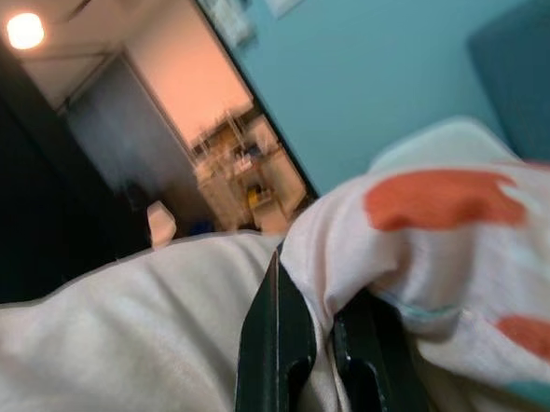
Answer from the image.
Question: which one closer to camera, the spot at column 268, row 20 or the spot at column 333, row 221?
Answer: The spot at column 333, row 221

Question: Could you tell me how far apart the spot at column 374, row 254 and the spot at column 333, row 221 really are in centimetres?
Answer: Around 1.3 cm

Question: What distance is the spot at column 449, row 206 from the camera at in centimetres?
Answer: Around 6.7 cm

